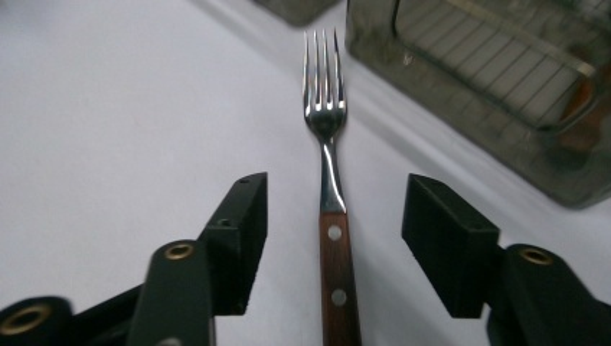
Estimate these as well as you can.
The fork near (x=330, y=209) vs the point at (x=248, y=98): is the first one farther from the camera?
nope
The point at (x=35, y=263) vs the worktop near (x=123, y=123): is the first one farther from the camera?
nope
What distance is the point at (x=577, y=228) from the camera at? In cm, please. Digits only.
13.7
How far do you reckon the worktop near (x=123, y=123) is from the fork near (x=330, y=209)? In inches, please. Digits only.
5.3
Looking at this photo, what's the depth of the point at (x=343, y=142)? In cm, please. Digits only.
16.8
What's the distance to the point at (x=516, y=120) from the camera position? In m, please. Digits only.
0.131
